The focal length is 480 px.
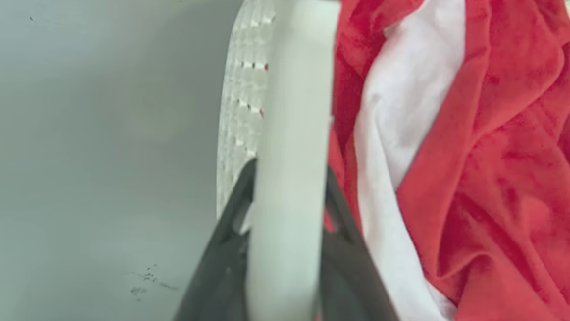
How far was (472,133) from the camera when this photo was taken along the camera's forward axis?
158 mm

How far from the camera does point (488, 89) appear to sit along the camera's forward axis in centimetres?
16.6

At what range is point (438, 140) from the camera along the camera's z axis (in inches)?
6.00

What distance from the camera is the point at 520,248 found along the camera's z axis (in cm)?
16.0

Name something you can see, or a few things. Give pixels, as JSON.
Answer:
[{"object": "white side handle", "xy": [290, 85]}]

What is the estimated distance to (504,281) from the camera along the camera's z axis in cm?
15.5

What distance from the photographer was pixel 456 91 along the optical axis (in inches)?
6.12

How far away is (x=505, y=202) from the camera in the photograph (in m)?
0.17

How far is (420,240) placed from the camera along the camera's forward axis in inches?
6.01
